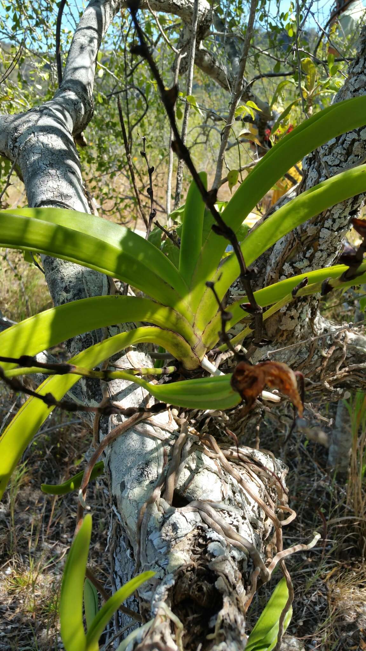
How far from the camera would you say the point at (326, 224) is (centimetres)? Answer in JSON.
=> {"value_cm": 74.6}
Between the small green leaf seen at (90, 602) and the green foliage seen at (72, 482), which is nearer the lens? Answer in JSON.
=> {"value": "small green leaf"}
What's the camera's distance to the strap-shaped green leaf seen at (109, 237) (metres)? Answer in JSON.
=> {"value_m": 0.561}
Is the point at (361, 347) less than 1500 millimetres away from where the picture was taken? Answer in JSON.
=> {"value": true}
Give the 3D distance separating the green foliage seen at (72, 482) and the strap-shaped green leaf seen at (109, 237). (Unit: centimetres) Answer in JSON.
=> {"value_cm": 34.9}
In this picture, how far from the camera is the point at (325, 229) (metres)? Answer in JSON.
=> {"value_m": 0.750}
